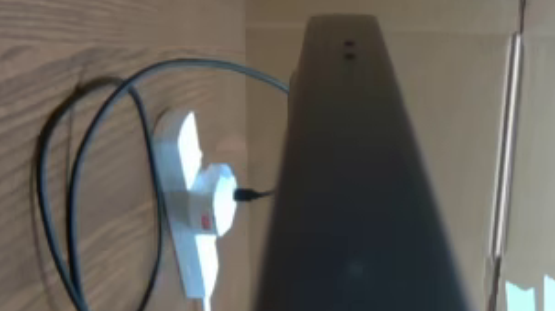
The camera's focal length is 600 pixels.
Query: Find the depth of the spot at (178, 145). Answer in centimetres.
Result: 52.2
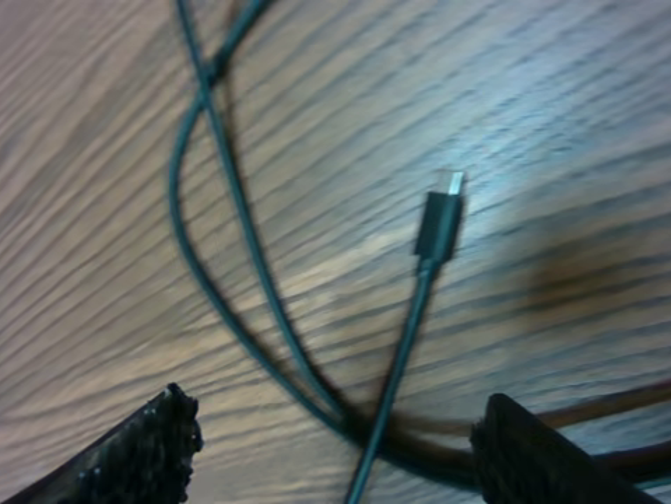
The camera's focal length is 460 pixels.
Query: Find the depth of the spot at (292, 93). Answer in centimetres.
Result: 15.8
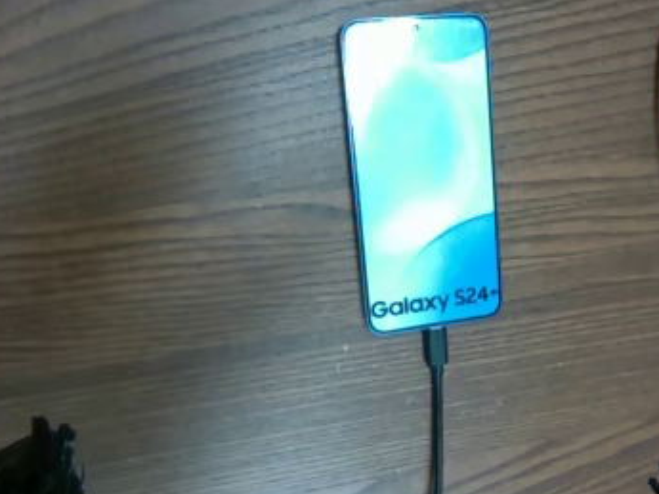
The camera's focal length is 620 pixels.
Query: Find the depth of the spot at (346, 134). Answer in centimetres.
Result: 31.1
